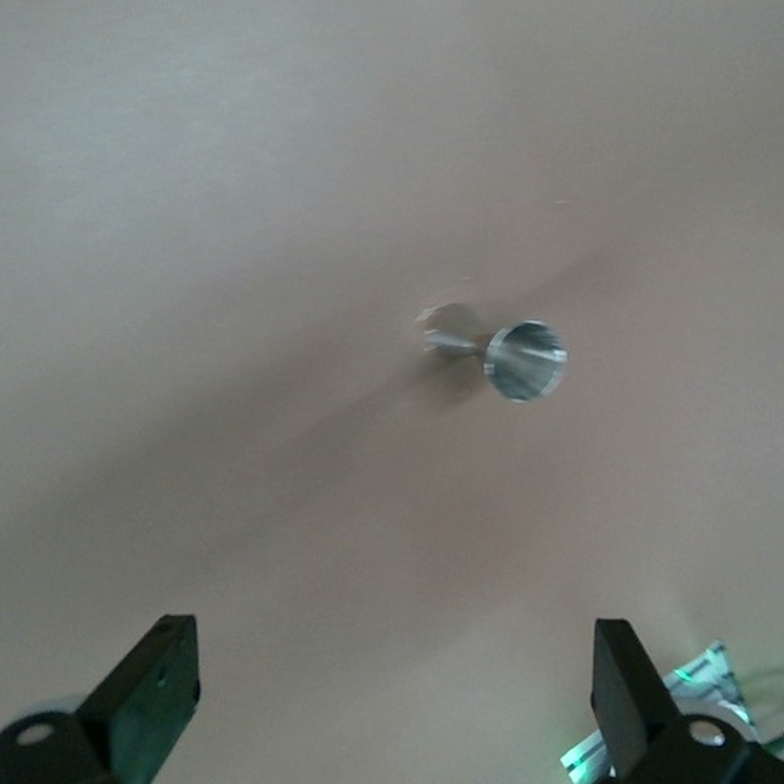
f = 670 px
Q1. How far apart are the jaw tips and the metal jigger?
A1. about 25.1 centimetres

